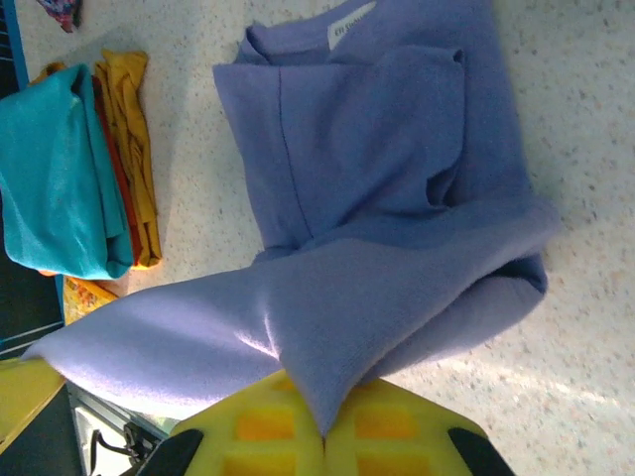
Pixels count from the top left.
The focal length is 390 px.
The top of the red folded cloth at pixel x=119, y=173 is 0.04 metres above the work surface.
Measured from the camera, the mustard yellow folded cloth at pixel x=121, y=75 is 0.37 metres away.
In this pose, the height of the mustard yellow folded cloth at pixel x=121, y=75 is 0.03 metres.
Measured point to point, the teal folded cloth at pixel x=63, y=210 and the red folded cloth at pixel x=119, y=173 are 0.07 metres apart.
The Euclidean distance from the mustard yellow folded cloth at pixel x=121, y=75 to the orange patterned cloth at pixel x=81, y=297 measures 0.30 metres.
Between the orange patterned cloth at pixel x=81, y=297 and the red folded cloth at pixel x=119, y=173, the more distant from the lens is the orange patterned cloth.
